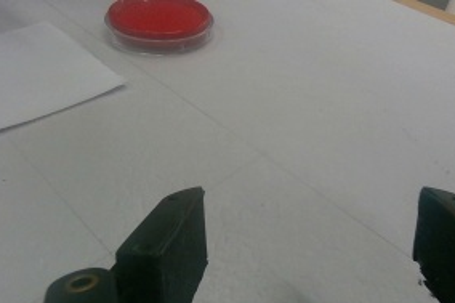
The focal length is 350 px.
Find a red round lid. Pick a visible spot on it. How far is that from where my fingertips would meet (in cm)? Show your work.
Where the fingertips would meet: at (307, 212), depth ≈ 11.2 cm
Red round lid: at (146, 20), depth ≈ 25.8 cm
Ahead = object depth − fingertip depth = 25.8 − 11.2 = 14.6 cm
Right of the fingertips ≈ -10.8 cm
Down from the fingertips ≈ -13.5 cm
Distance = √(ahead² + right² + down²) = √(14.6² + (-10.8)² + (-13.5)²) = 22.6 cm
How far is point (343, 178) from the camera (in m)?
0.188
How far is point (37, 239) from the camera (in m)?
0.143
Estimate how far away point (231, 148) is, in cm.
19.4
